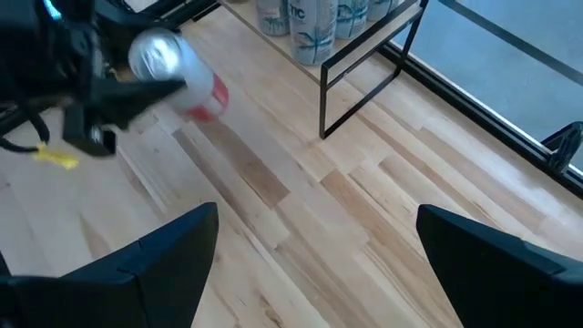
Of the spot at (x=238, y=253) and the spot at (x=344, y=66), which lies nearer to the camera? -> The spot at (x=344, y=66)
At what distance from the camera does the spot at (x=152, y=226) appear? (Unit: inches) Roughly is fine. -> About 18 inches
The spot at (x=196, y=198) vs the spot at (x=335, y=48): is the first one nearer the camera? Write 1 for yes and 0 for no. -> 0
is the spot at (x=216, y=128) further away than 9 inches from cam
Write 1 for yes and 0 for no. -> 1
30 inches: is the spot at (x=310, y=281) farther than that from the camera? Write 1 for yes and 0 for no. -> 0
